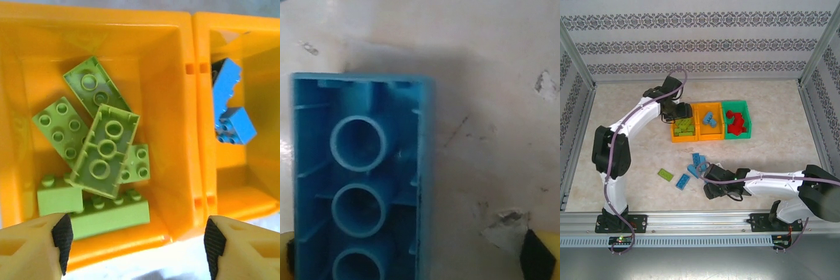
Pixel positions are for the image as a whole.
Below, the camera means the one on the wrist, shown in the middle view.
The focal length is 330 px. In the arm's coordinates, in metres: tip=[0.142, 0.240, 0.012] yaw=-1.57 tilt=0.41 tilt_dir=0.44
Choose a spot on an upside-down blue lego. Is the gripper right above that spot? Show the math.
Upside-down blue lego: pixel (362, 202)
Spot straight below the gripper: (417, 247)
Error right in the picture: about -0.015 m
Error up in the picture: about 0.015 m
Picture right, in the arm's axes = (cos(yaw), sin(yaw)) = (cos(-1.57), sin(-1.57)) = (0.001, -1.000)
Picture up, in the arm's axes = (-sin(yaw), cos(yaw)) = (1.000, 0.001)
Move = error right * picture right + error up * picture up = -0.015 * (0.001, -1.000) + 0.015 * (1.000, 0.001) = (0.015, 0.015) m
New position = tip + move = (0.142, 0.240) + (0.015, 0.015) = (0.157, 0.255) m
Distance to move = sqrt(0.015^2 + 0.015^2) = 0.021 m
Lined up (within 0.02 m)? 0.021 >= 0.02, so no
